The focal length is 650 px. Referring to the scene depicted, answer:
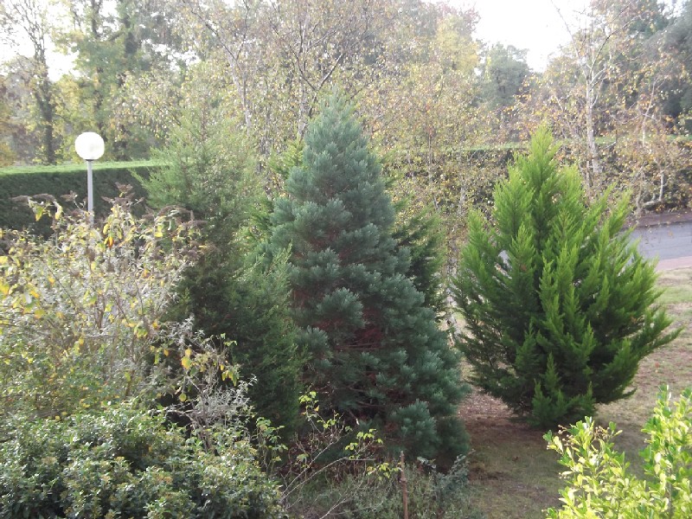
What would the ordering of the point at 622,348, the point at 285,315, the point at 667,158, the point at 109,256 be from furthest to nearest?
1. the point at 667,158
2. the point at 622,348
3. the point at 285,315
4. the point at 109,256

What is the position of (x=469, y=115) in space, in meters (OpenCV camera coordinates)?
(2.06, -2.41, 10.80)

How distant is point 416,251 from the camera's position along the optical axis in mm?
7020

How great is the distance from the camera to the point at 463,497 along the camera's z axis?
514 centimetres

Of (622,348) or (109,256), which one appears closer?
(109,256)

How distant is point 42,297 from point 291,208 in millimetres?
2618

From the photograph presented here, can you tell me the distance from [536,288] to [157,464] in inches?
191

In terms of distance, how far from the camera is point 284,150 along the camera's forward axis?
10406 mm

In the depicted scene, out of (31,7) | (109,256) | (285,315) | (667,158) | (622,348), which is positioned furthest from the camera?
(31,7)

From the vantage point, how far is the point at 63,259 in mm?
4070

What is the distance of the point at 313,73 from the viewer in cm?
1041

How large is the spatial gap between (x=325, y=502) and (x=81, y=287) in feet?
7.77

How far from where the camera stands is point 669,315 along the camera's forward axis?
11.2 metres

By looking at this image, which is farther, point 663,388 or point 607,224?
point 607,224

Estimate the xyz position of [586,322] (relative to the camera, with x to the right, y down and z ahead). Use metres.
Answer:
(2.46, 0.64, 6.61)

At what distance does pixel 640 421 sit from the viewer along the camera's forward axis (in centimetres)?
773

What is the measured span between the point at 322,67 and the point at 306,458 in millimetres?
7354

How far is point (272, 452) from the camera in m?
4.59

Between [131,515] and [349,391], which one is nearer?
[131,515]

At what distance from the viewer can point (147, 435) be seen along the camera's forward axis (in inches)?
118

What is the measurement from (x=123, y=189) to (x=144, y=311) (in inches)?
47.7

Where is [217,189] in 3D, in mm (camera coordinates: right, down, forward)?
(-951, -516, 4781)

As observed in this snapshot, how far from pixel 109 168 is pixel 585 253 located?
11.5 meters
